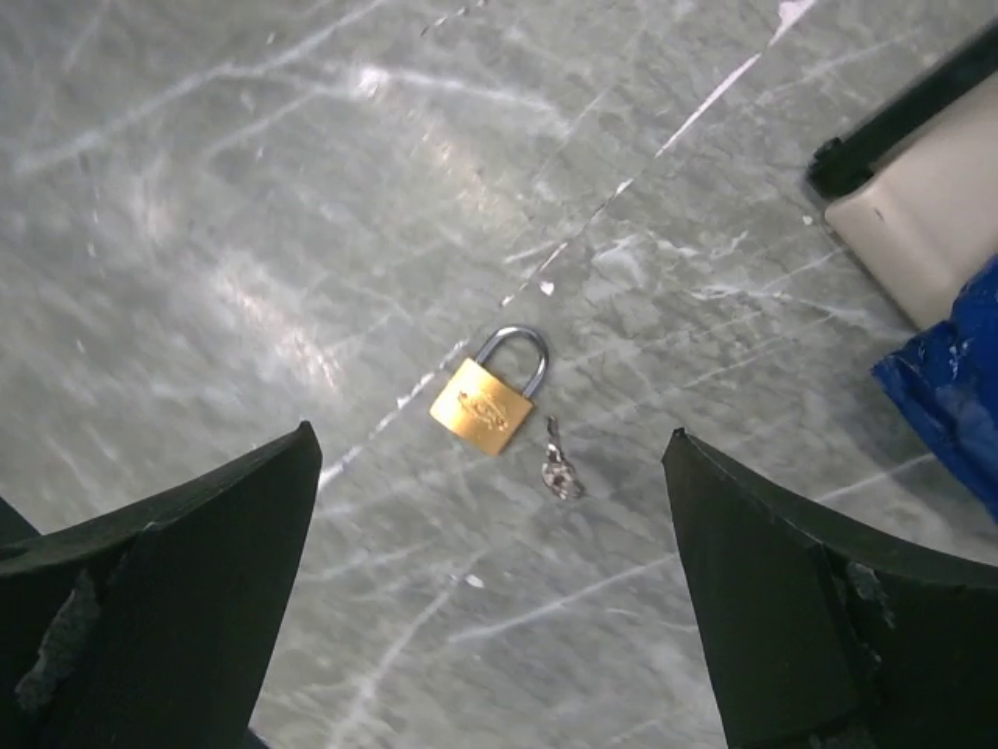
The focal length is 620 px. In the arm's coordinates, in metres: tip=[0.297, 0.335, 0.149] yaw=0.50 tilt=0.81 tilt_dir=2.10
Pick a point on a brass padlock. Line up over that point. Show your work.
Brass padlock: pixel (476, 406)
Spot straight below the gripper: (510, 394)
Offset right in the picture ≈ -0.015 m
Offset up in the picture ≈ -0.005 m
Picture right, in the arm's axes = (cos(yaw), sin(yaw)) = (cos(0.50), sin(0.50)) = (0.878, 0.479)
Picture up, in the arm's axes = (-sin(yaw), cos(yaw)) = (-0.479, 0.878)
Move = offset right × picture right + offset up × picture up = -0.015 × (0.878, 0.479) + (-0.005) × (-0.479, 0.878) = (-0.011, -0.012) m
Target = tip + move = (0.297, 0.335) + (-0.011, -0.012) = (0.286, 0.323) m
Distance to move = √((-0.011)² + (-0.012)²) = 0.016 m
Lined up before moving (within 0.02 m)? 0.016 < 0.02, so yes
